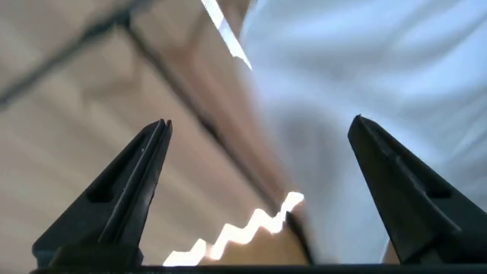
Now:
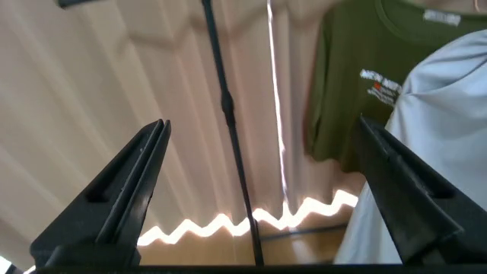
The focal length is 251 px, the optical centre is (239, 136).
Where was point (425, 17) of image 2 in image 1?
out of view
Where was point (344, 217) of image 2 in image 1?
hidden
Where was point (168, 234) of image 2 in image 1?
[214, 243]
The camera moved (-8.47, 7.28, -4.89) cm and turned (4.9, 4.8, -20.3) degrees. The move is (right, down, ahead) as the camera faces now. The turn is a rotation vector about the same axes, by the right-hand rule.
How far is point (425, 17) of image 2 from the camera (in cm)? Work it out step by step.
Match in image 1: out of view, so can't triangulate
Depth ≈ 51.7 cm
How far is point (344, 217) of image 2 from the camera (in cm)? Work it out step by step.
Match in image 1: hidden, so can't triangulate
Depth ≈ 126.6 cm
